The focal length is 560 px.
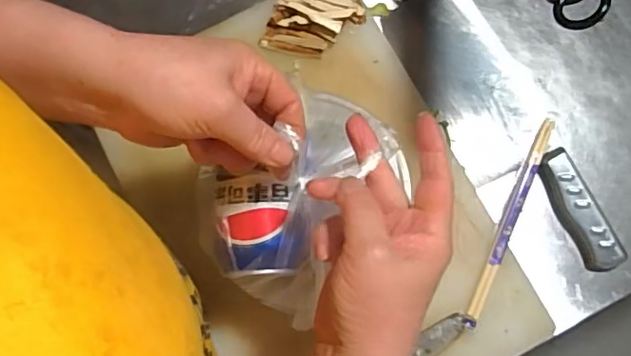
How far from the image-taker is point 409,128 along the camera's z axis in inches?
20.26

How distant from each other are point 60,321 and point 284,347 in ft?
1.031

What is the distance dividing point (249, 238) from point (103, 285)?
6.11 inches

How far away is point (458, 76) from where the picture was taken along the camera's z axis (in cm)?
52.8

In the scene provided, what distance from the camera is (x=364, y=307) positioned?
287mm

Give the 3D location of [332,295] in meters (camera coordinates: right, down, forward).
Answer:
(0.009, 0.062, 0.299)

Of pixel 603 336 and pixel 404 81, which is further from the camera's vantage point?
pixel 603 336

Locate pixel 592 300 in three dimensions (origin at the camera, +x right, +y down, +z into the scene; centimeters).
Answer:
(24.8, 10.9, 49.9)

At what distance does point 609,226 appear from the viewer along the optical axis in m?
0.493

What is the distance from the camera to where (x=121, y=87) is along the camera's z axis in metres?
0.288

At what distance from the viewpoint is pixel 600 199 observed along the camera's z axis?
1.679 ft

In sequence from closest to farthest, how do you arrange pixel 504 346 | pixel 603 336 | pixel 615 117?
1. pixel 504 346
2. pixel 615 117
3. pixel 603 336

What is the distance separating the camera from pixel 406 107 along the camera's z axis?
0.514m

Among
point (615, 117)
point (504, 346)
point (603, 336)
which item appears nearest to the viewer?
point (504, 346)

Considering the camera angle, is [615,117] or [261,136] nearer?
[261,136]

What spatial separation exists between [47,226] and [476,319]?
36.9cm

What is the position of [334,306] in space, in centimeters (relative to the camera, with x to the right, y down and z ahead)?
(1.0, 6.7, 29.9)

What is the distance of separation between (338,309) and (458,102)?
0.985ft

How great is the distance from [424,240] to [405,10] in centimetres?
30.7

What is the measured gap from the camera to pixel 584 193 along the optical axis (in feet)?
1.612

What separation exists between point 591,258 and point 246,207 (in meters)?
0.317

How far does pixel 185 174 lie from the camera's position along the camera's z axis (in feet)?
1.674

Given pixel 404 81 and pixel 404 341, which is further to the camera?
pixel 404 81
